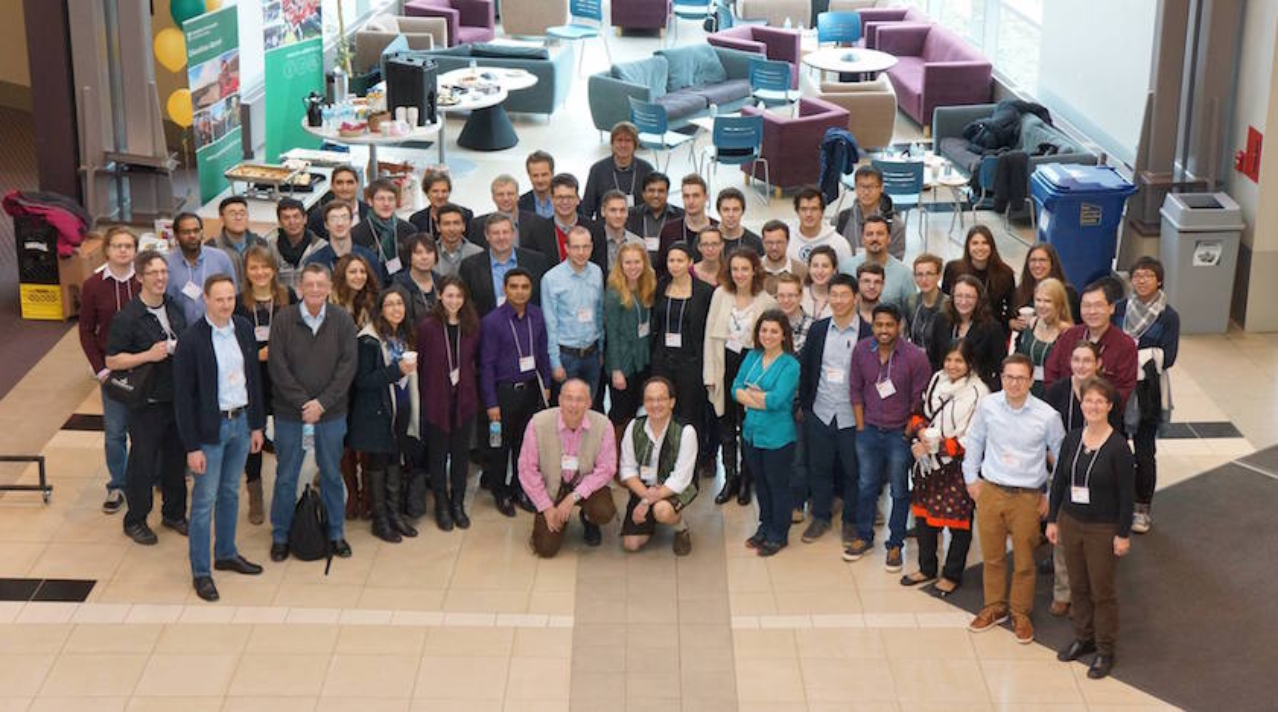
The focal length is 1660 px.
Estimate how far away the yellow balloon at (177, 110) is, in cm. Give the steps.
Edges: (181, 88), (181, 127)
True size ≈ 31.6 cm
Size in the image = 127 - 88 = 39 px
Depth = focal length * true size / size in the image = 1660 * 31.6 / 39 = 1345.0 cm
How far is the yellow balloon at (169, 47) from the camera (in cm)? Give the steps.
Edges: (171, 27), (171, 73)
True size ≈ 36.2 cm
Size in the image = 73 - 27 = 46 px
Depth = focal length * true size / size in the image = 1660 * 36.2 / 46 = 1306.3 cm
